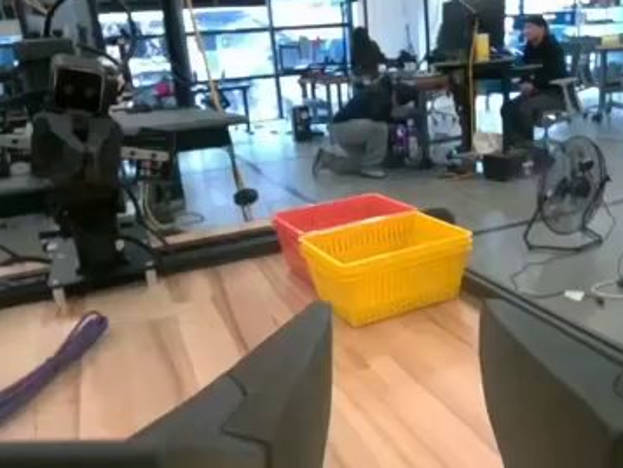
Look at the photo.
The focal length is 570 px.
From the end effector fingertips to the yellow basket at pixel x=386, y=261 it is 427 mm.
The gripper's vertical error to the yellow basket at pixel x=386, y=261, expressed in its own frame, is 162 mm down.
